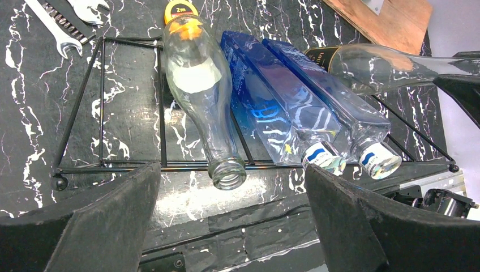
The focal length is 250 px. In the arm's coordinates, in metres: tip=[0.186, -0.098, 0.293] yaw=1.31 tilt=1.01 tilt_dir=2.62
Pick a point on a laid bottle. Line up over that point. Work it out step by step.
Laid bottle: pixel (360, 145)
Spot straight below the gripper: (170, 161)
Gap right in the image ≈ 0.160 m
Gap up in the image ≈ 0.018 m
Image right, in the arm's axes = (cos(yaw), sin(yaw)) = (cos(1.31), sin(1.31)) = (0.258, 0.966)
Image up, in the arm's axes = (-sin(yaw), cos(yaw)) = (-0.966, 0.258)
Move = gap right * image right + gap up * image up = 0.160 * (0.258, 0.966) + 0.018 * (-0.966, 0.258) = (0.024, 0.159) m
New position = tip + move = (0.186, -0.098) + (0.024, 0.159) = (0.210, 0.061) m
Distance to move = sqrt(0.024^2 + 0.159^2) = 0.161 m
Lined up already (within 0.02 m)? 0.161 >= 0.02, so no
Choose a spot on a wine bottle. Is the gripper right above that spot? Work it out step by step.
Wine bottle: pixel (374, 69)
Spot straight below the gripper: (170, 161)
Gap right in the image ≈ 0.247 m
Gap up in the image ≈ 0.128 m
Image right, in the arm's axes = (cos(yaw), sin(yaw)) = (cos(1.31), sin(1.31)) = (0.258, 0.966)
Image up, in the arm's axes = (-sin(yaw), cos(yaw)) = (-0.966, 0.258)
Move = gap right * image right + gap up * image up = 0.247 * (0.258, 0.966) + 0.128 * (-0.966, 0.258) = (-0.060, 0.272) m
New position = tip + move = (0.186, -0.098) + (-0.060, 0.272) = (0.126, 0.174) m
Distance to move = sqrt((-0.060)^2 + 0.272^2) = 0.279 m
Lined up (within 0.02 m)? 0.279 >= 0.02, so no
